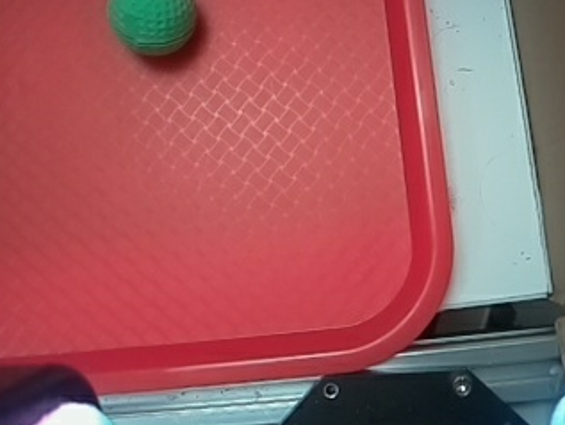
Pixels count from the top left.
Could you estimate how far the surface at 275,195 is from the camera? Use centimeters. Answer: Somewhere near 29.5 cm.
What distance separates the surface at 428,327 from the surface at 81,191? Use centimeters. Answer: 18.7 cm
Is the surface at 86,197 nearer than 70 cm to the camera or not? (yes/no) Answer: Yes.
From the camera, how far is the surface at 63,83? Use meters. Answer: 0.305 m, roughly.
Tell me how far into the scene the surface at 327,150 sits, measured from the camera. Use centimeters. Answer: Its depth is about 29.5 cm.
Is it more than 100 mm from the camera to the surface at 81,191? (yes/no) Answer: Yes.
